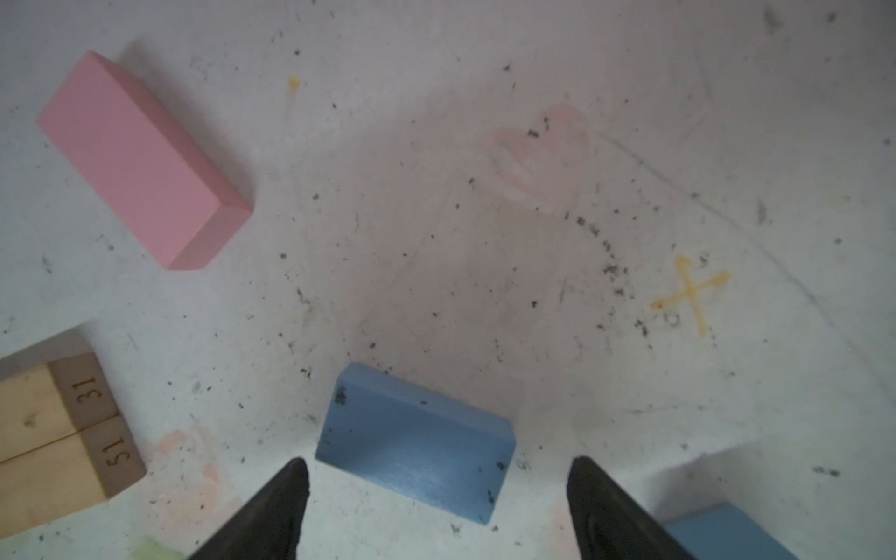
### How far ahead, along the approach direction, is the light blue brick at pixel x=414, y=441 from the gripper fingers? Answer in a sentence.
In the gripper's forward direction, the gap from the tips to the light blue brick at pixel x=414, y=441 measures 9 mm.

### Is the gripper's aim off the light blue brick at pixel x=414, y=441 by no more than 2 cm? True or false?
true

